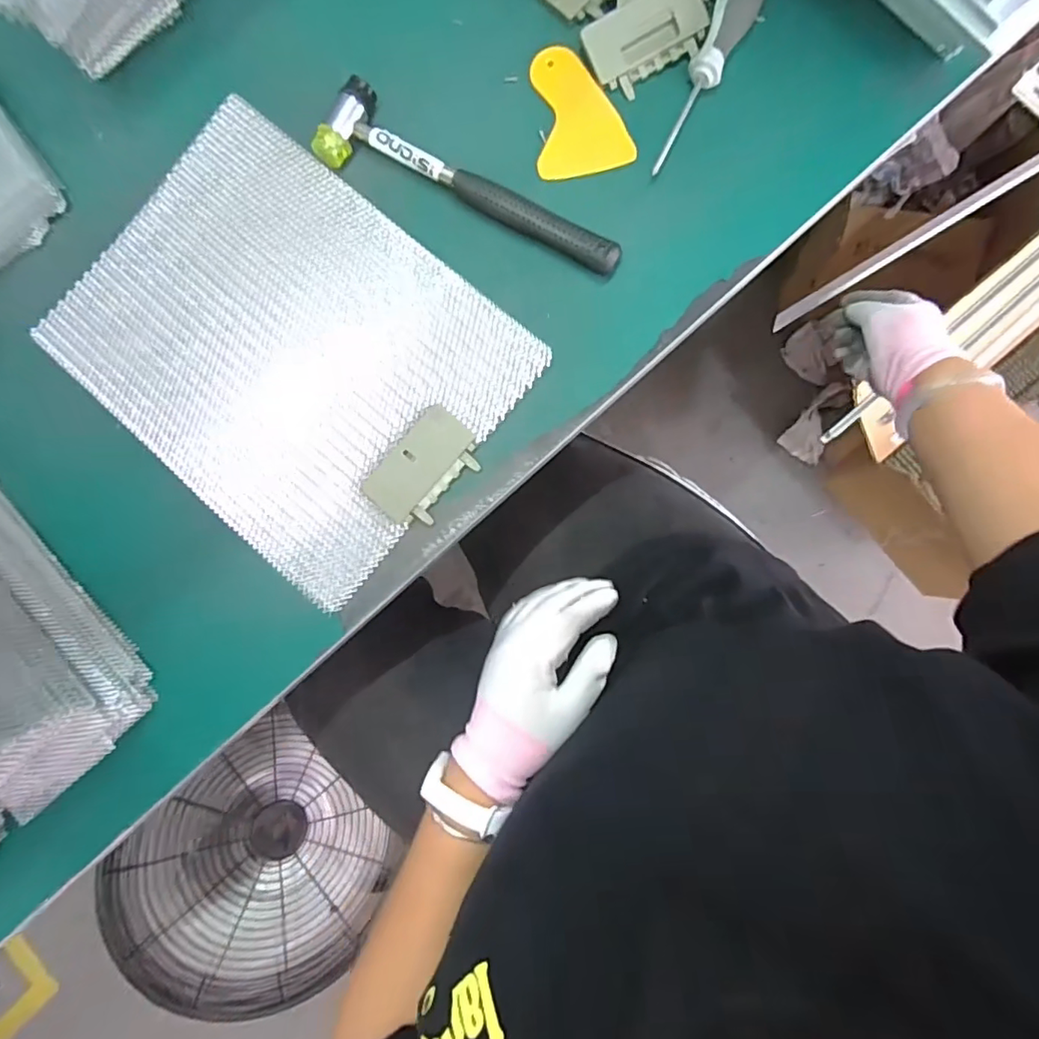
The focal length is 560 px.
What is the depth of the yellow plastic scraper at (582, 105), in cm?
41.8
